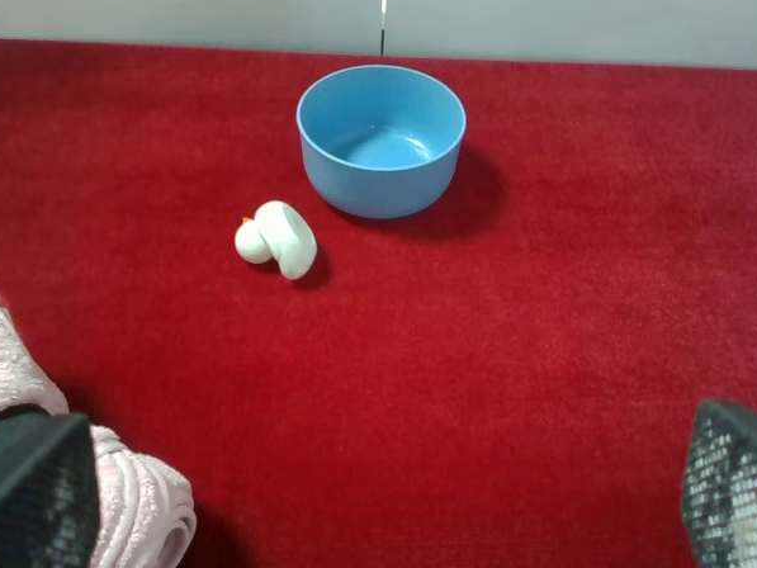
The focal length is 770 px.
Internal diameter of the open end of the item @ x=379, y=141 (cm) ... 11
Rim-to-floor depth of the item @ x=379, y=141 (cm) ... 5
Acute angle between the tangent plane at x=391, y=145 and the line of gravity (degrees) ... 85
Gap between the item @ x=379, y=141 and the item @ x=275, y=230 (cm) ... 3
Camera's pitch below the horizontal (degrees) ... 50
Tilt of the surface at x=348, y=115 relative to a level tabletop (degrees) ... 74
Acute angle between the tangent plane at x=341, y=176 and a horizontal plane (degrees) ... 81
